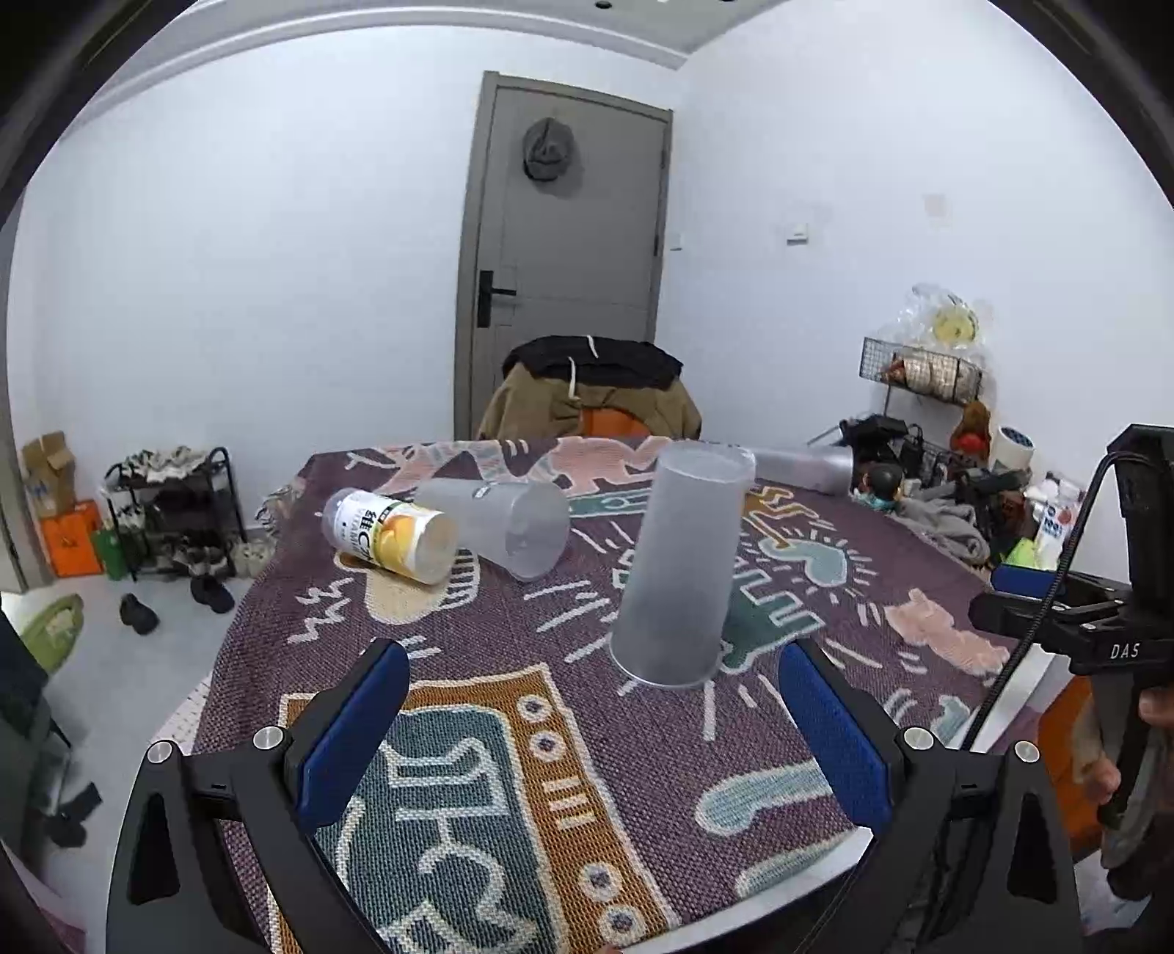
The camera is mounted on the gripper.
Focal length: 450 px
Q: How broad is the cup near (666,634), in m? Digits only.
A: 0.062
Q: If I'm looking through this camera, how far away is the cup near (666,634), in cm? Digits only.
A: 27.5
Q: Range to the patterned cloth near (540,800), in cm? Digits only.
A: 19.9
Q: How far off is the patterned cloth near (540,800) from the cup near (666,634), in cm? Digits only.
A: 12.8
